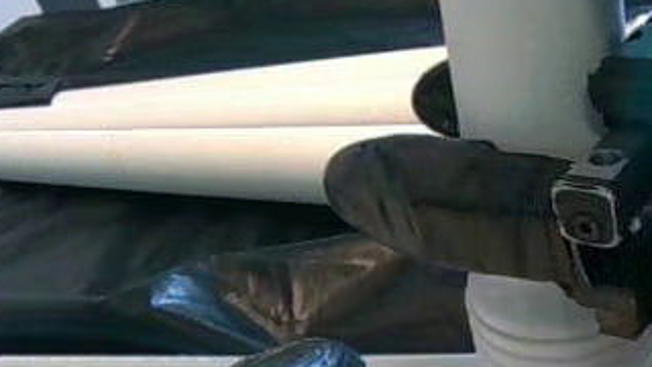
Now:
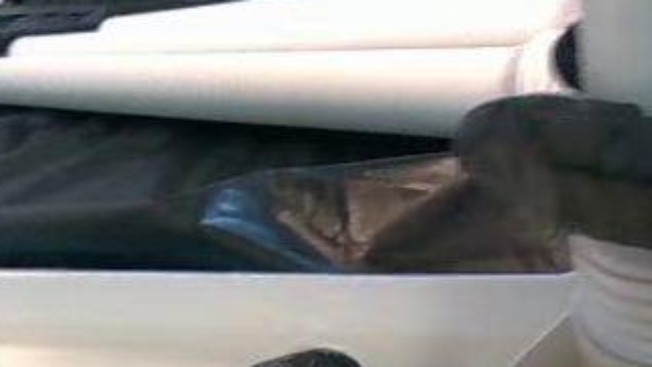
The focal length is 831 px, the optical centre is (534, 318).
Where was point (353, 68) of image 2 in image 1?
[299, 143]
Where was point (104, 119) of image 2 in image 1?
[56, 191]
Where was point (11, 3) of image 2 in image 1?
out of view
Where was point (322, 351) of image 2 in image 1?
on the gripper
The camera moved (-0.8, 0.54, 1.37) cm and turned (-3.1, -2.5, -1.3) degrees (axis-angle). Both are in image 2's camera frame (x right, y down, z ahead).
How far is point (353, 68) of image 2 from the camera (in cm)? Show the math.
In image 1: (299, 143)
Lens distortion: small
Corrected for the turn = (299, 143) rotated by (3.1, 2.5, 1.3) degrees = (339, 93)
Parallax in y = 93 - 68 = 25 px
Pixels from centre = 93 - 318 = -225 px
Depth = (focal length * move down - pixels from centre * move ahead) / parallax = (831 * 0.54 - (-225) * 1.37) / 25 = (448.74 - (-308.25)) / 25 = 756.99 / 25 = 30.3 cm
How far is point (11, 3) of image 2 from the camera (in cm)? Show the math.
In image 1: out of view, so can't triangulate
Depth ≈ 51.5 cm
